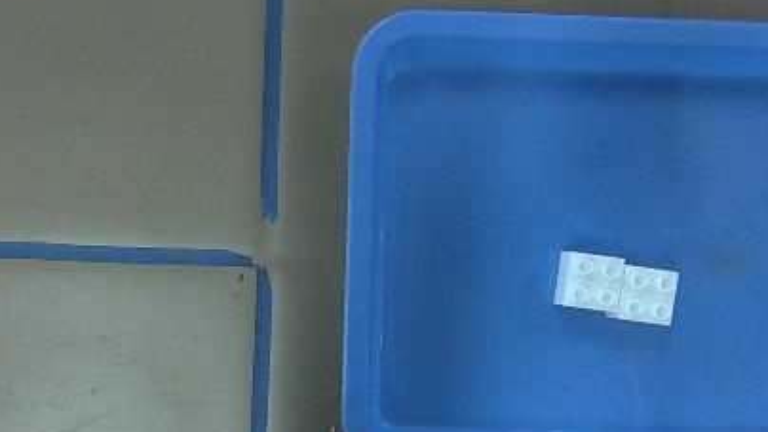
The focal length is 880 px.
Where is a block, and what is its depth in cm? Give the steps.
Position in the image: (590, 276)
Edges: (557, 276), (621, 286)
Apparent size = √((621 - 557)² + (286 - 276)²) = 65 px
Physical size ≈ 3.7 cm
Depth = focal length · physical size / apparent size = 880 · 3.7 / 65 = 50.1 cm
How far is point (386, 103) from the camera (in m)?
0.528
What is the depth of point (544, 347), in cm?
54.0
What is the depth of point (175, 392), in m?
0.539
